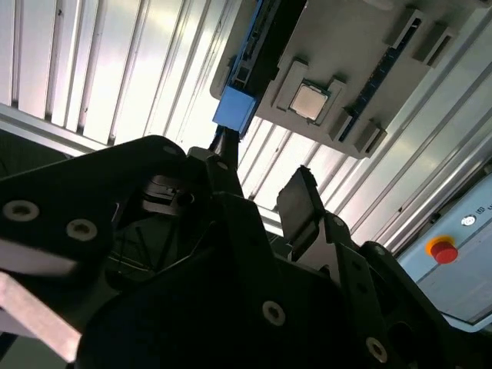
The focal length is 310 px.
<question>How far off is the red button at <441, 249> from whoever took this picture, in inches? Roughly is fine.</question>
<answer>15 in.</answer>
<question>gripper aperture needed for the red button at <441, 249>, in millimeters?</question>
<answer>38 mm.</answer>
